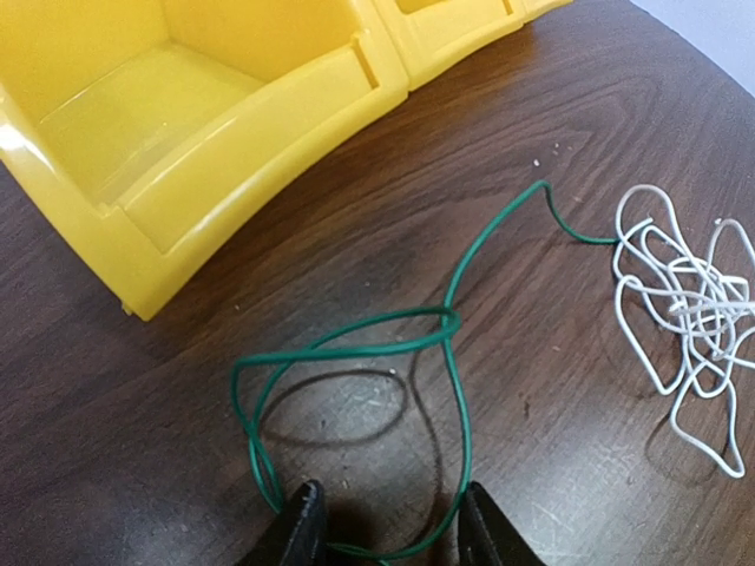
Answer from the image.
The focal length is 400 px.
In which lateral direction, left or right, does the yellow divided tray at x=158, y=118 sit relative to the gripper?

left

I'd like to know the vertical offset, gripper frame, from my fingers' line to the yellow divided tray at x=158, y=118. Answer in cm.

9.9 cm up

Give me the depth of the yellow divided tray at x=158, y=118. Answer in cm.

15.1 cm

